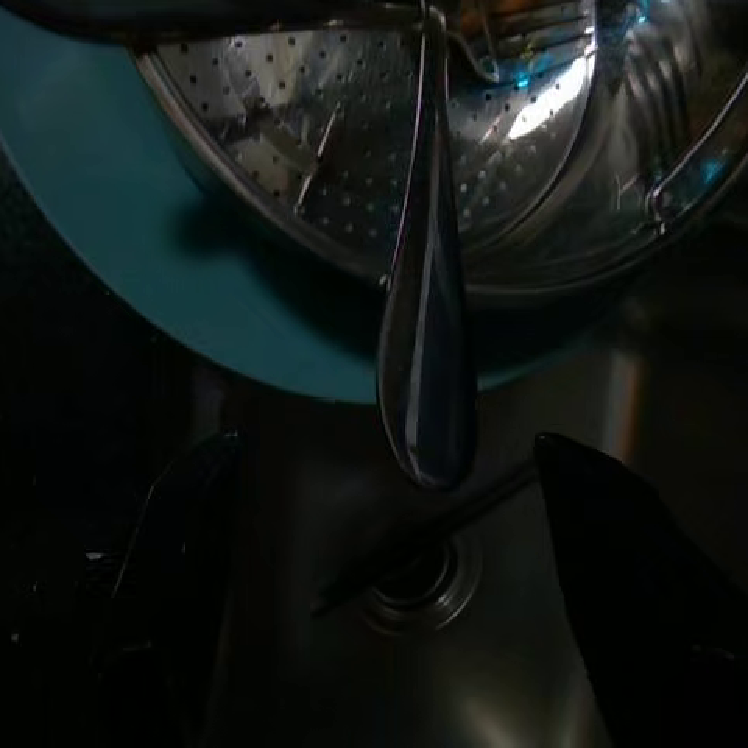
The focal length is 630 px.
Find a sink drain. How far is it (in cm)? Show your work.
Location: (426, 592)
Edge pixels: (372, 626), (479, 562)
Apparent size = √((479 - 372)² + (626 - 562)²) = 125 px
Real size ≈ 8.6 cm
Distance = focal length · real size / apparent size = 630 · 8.6 / 125 = 43.3 cm
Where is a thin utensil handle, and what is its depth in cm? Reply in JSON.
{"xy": [426, 382], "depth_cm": 10.9}
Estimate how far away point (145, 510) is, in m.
0.083
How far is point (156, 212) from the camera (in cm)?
15.4
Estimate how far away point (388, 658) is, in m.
0.433
